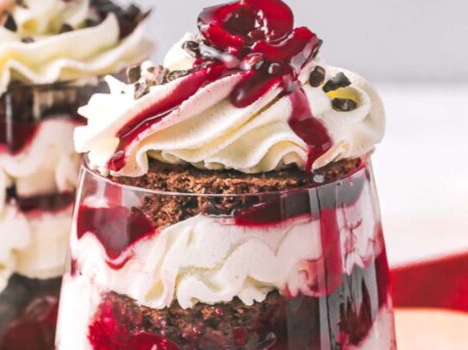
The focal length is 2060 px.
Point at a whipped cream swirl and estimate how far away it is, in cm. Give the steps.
Pixel: (232, 107)
Edges: (75, 131), (378, 97)
Span in the image = √((378 - 75)² + (131 - 97)²) = 305 px
Real span ≈ 7.2 cm
Depth = focal length · real span / span in the image = 2060 · 7.2 / 305 = 48.6 cm
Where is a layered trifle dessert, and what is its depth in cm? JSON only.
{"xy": [229, 279], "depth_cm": 47.5}
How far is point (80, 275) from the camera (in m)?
0.51
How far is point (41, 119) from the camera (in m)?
0.56
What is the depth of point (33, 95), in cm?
56.2
